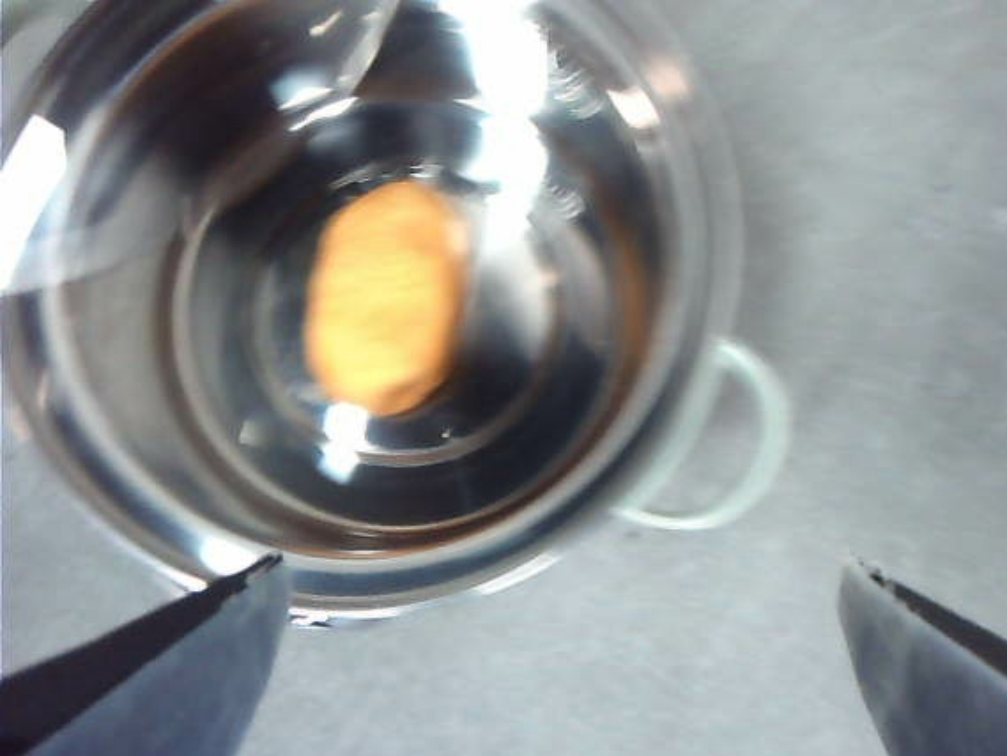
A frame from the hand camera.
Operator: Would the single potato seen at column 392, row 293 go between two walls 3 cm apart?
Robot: no
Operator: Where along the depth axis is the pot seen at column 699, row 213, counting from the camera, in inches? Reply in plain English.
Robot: The distance between the lens and the pot seen at column 699, row 213 is 10.9 in.
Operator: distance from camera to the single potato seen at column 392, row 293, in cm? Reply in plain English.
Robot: From the lens, the single potato seen at column 392, row 293 is about 28.6 cm away.
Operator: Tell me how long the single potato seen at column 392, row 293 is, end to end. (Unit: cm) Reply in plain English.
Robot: The actual length of the single potato seen at column 392, row 293 is close to 8.8 cm.
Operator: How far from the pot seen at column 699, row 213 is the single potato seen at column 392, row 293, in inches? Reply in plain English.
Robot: Between the single potato seen at column 392, row 293 and the pot seen at column 699, row 213, the distance is 4.4 in.
